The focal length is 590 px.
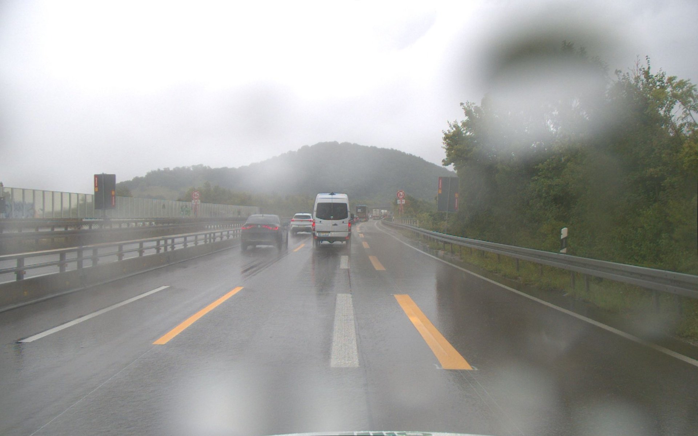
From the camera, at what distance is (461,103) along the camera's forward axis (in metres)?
35.0

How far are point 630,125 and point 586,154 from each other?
7.74 ft

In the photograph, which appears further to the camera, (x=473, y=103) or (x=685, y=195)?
(x=473, y=103)

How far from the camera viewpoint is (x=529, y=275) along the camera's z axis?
14.6m

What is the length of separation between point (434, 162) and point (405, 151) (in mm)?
2836

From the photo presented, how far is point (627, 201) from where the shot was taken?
17.6m

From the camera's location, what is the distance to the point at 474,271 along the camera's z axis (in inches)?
680

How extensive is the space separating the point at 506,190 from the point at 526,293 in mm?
19732

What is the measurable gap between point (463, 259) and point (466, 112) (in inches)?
579

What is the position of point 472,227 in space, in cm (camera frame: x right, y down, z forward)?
(764, 81, 3806)

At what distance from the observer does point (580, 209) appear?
2289cm

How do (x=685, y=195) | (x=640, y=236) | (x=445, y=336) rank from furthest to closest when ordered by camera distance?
(x=640, y=236)
(x=685, y=195)
(x=445, y=336)

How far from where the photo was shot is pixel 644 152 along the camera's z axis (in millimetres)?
16689

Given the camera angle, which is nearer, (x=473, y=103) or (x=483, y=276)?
(x=483, y=276)

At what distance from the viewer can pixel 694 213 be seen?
46.4ft

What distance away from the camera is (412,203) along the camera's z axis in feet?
177

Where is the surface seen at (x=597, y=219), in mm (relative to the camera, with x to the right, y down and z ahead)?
(8132, 163, 19673)

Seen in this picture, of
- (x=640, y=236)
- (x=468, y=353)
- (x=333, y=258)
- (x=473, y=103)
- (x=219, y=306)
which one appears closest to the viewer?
(x=468, y=353)

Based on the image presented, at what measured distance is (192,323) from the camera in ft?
28.9

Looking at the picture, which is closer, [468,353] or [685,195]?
[468,353]

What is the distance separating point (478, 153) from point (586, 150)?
12547mm

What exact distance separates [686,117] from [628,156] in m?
1.81

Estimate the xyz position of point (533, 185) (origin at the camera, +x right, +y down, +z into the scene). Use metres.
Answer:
(8.19, -1.25, 26.87)
